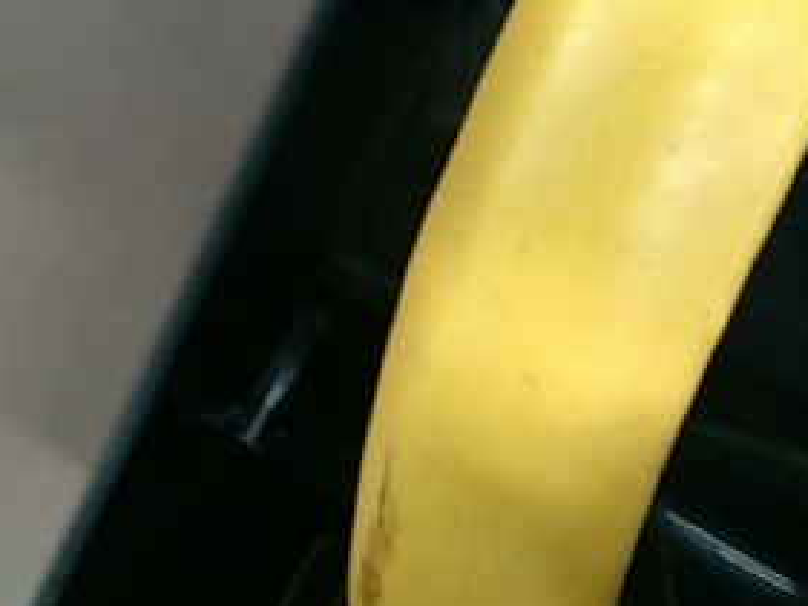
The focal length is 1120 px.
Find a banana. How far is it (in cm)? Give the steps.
Location: (608, 291)
Edge pixels: (412, 251), (713, 347)
Span in pixels = √((713 - 412)² + (347 - 251)²) = 316 px
Actual span ≈ 3.6 cm
Distance = focal length × actual span / span in pixels = 1120 × 3.6 / 316 = 12.8 cm
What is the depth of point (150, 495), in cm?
27.1
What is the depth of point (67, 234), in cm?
32.2
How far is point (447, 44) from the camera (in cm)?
28.4
